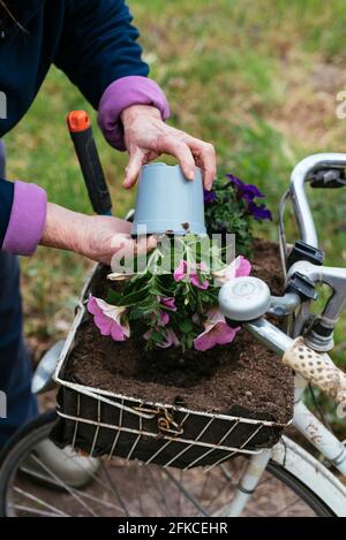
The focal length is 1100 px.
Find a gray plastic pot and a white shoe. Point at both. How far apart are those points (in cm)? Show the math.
Gray plastic pot: pixel (168, 202), depth ≈ 139.5 cm
White shoe: pixel (60, 465), depth ≈ 205.8 cm
Offset across the image ≈ 49.7 cm
Depth offset = 205.8 - 139.5 = 66.3 cm
Total distance = √(offset across the image² + depth offset²) = √(49.7² + 66.3²) = 82.9 cm
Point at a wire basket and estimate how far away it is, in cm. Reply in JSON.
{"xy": [148, 420], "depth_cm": 137.2}
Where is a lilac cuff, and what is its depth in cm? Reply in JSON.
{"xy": [125, 100], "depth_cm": 158.9}
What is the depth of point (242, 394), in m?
1.38
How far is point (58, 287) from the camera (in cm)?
255.8
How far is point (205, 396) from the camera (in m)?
1.38
